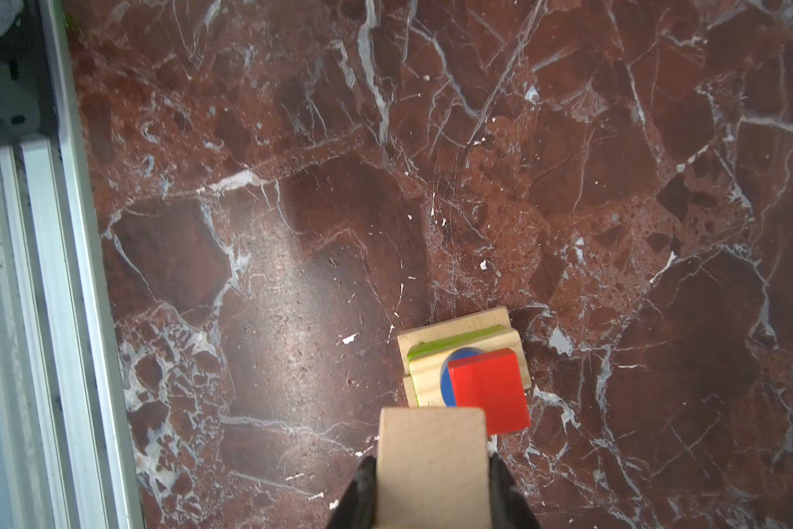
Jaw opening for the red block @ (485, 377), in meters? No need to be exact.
0.03
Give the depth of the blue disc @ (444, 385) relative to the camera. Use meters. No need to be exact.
0.15
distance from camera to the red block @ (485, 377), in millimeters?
137
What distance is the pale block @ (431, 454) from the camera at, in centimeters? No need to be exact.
9
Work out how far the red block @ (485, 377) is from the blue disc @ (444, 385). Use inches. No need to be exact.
1
